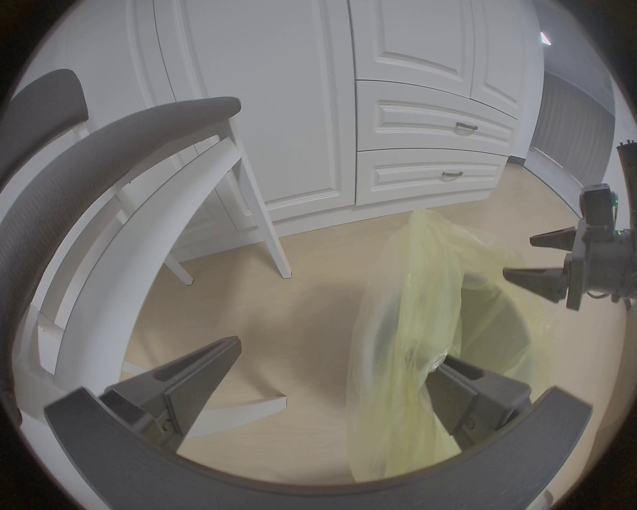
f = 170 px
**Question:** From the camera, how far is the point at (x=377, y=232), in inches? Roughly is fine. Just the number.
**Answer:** 23

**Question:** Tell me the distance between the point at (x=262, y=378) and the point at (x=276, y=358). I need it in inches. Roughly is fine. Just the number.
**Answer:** 2

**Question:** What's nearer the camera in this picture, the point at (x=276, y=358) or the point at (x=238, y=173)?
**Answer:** point at (x=238, y=173)

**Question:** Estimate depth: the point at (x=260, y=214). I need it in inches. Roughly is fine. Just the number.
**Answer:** 13

